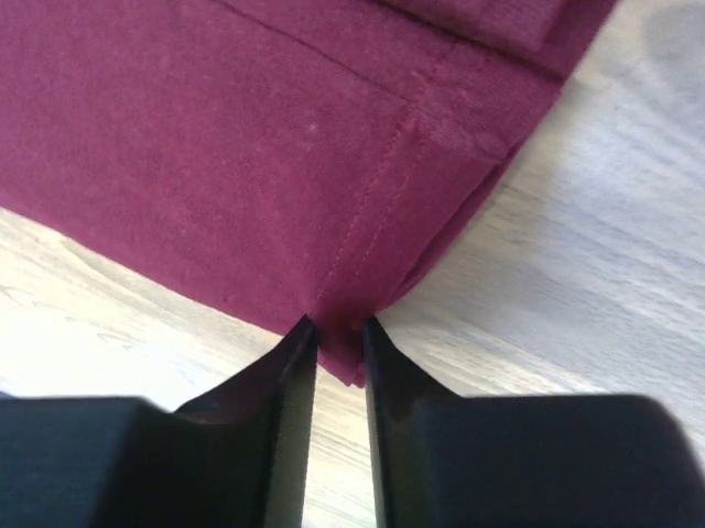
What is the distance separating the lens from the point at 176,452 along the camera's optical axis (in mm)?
43

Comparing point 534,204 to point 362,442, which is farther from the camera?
point 362,442

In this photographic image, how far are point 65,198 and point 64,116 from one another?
0.04 m

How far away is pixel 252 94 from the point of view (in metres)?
0.10

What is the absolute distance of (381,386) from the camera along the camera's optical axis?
0.09m

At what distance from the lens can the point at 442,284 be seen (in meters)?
0.13

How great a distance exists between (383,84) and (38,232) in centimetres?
16.6

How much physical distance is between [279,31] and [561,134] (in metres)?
0.06

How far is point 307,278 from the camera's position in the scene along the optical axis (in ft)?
0.45

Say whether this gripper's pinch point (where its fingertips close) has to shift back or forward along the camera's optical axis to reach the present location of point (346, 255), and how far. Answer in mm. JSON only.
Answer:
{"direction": "back", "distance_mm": 23}

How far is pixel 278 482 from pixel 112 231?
0.391 ft

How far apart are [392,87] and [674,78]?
0.05 m

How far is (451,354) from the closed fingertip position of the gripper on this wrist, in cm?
4.0

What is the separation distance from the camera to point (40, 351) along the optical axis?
275mm

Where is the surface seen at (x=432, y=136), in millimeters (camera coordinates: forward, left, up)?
(96, -17, 29)

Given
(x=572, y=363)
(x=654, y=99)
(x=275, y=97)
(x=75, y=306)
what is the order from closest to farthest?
(x=654, y=99), (x=275, y=97), (x=572, y=363), (x=75, y=306)

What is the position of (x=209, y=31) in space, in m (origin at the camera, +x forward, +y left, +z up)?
(0.097, 0.033, 0.053)

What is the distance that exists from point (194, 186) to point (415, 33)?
0.08m

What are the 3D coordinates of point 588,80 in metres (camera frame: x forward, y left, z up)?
(0.083, -0.045, 0.036)

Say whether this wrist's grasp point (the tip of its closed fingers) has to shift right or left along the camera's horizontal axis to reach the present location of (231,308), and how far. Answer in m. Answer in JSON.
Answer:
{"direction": "left", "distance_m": 0.041}

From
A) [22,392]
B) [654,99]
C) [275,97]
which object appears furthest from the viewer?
[22,392]

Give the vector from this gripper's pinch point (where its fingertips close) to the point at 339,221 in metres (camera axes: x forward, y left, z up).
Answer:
(-0.029, -0.001, 0.032)

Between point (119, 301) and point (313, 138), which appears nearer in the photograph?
point (313, 138)

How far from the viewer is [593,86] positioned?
3.30 inches

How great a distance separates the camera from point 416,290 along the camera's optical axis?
0.443 ft

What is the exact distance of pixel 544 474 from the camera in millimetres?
30
